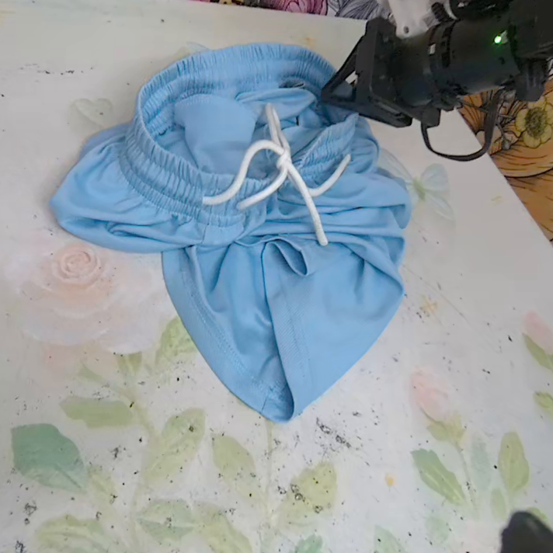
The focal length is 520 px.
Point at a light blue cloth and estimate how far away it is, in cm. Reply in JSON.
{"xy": [283, 304], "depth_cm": 43.1}
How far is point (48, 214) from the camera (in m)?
0.405
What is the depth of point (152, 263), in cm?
41.9
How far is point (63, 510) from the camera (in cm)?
30.3
